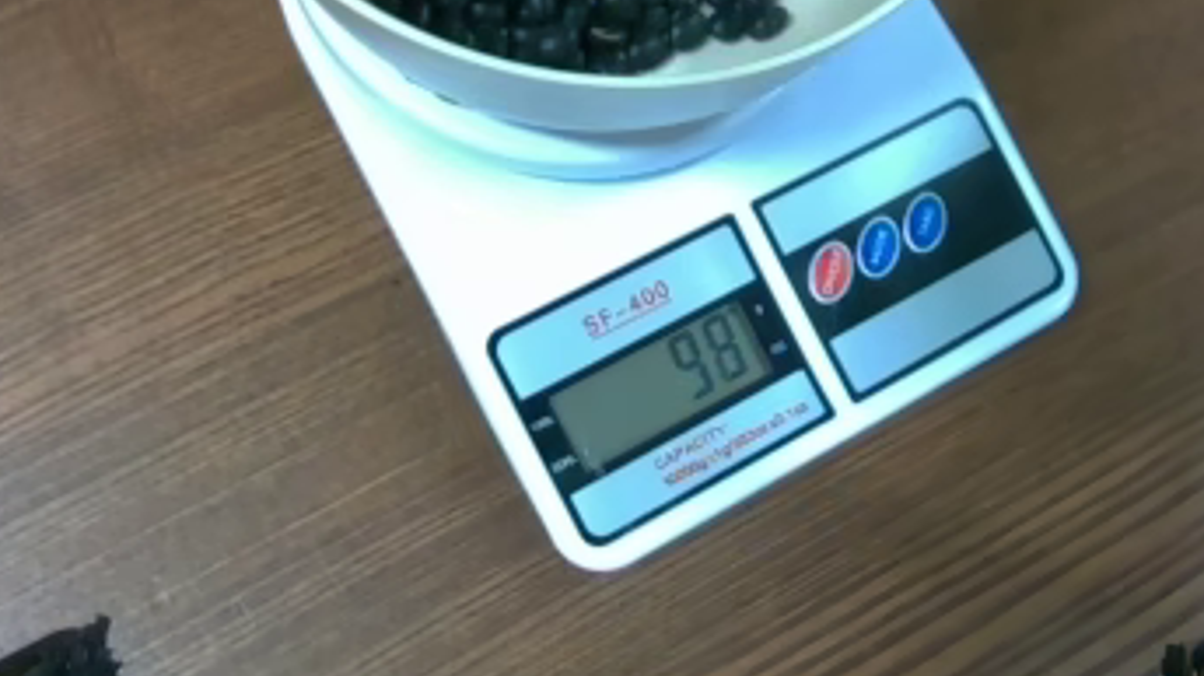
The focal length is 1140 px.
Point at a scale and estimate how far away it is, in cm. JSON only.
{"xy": [719, 288], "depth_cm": 27.6}
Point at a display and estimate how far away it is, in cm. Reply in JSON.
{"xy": [701, 362], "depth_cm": 27.3}
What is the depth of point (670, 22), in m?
0.266
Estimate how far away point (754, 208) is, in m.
0.280
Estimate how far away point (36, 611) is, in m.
0.256
